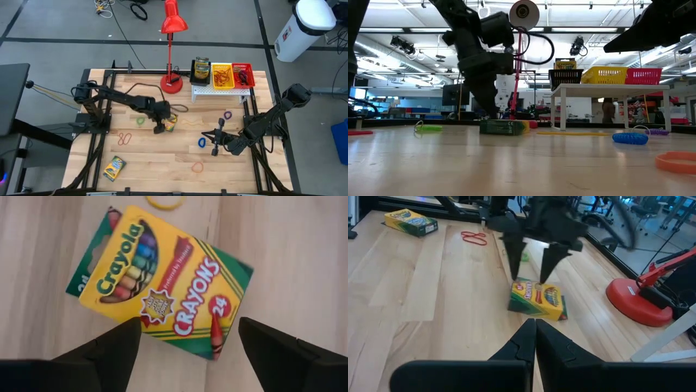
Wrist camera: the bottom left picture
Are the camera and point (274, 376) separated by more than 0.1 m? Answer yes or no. no
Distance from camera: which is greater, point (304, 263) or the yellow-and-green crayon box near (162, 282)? point (304, 263)
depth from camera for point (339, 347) 0.168 m
